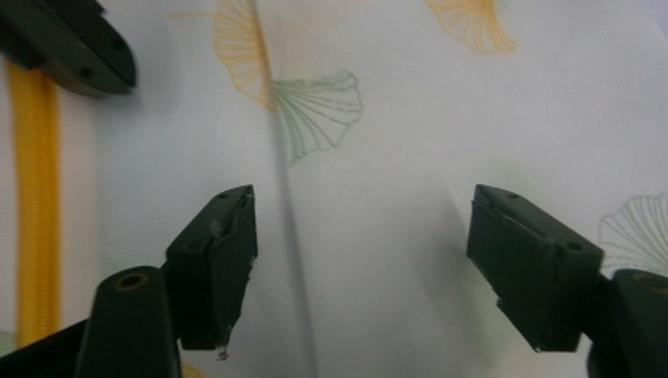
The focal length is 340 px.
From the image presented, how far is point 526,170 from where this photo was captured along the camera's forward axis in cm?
12.2

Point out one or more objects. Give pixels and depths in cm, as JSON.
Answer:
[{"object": "cloth", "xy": [378, 118], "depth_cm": 12.1}]

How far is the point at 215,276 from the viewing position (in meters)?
0.06

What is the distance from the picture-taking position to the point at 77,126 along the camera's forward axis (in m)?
0.11

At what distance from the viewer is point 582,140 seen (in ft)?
0.42

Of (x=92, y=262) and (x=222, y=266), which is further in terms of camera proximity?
(x=92, y=262)

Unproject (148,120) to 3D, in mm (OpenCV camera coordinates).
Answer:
(-60, -22, 111)

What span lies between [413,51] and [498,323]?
0.329 feet

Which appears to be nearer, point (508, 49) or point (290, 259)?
point (290, 259)

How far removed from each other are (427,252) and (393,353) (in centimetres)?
3.2

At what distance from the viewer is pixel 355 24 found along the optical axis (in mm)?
130

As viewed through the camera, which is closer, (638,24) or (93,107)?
(93,107)

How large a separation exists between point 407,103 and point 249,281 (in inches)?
3.20

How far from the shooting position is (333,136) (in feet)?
0.39

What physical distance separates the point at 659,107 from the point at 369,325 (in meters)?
0.14

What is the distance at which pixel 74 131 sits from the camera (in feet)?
0.35

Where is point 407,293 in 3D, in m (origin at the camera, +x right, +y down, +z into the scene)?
(0.023, 0.032, 0.105)

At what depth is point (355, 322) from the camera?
0.10 meters
